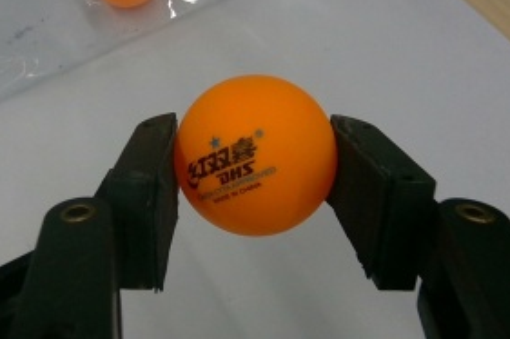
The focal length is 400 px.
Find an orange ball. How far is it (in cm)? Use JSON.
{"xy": [255, 153], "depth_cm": 6.8}
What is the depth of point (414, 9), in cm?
25.7
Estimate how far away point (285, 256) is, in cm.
18.2
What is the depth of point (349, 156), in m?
0.081
